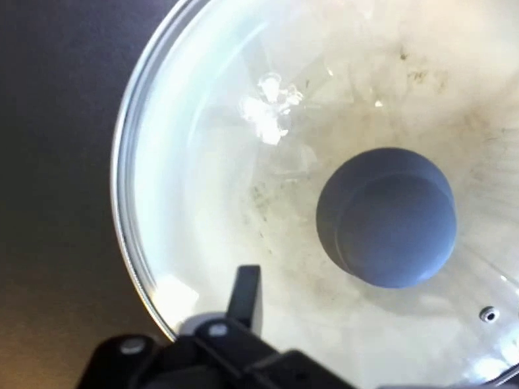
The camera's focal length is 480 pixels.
* **the knob at (393, 224) breadth:** 6.1cm
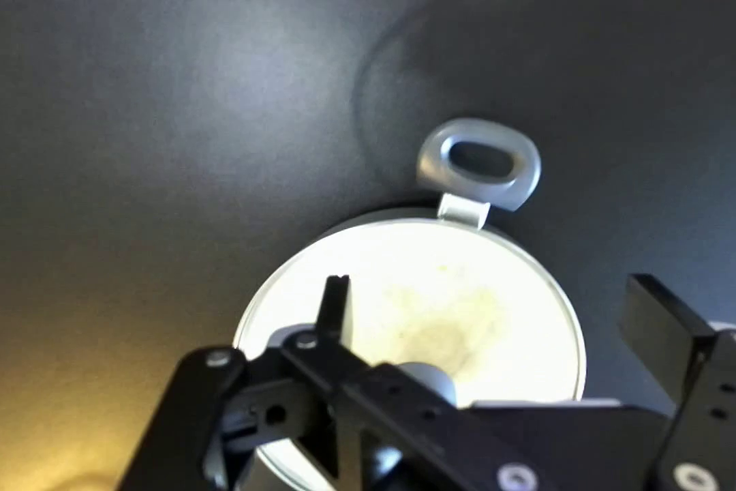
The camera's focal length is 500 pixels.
* **the short loop handle at (478, 190) breadth:** 5.3cm
